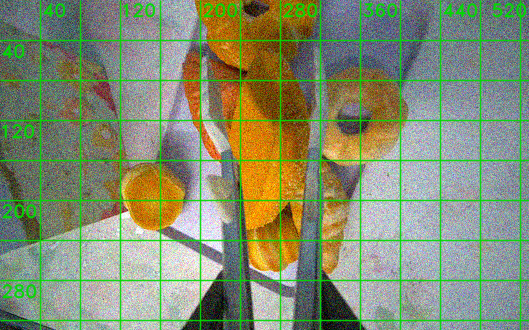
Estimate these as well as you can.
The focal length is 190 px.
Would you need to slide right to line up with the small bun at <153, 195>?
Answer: No.
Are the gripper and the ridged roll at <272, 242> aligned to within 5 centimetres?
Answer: No.
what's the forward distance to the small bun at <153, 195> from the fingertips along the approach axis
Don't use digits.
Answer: Fourteen centimetres.
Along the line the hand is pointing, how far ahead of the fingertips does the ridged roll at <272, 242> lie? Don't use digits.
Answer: Ten centimetres.
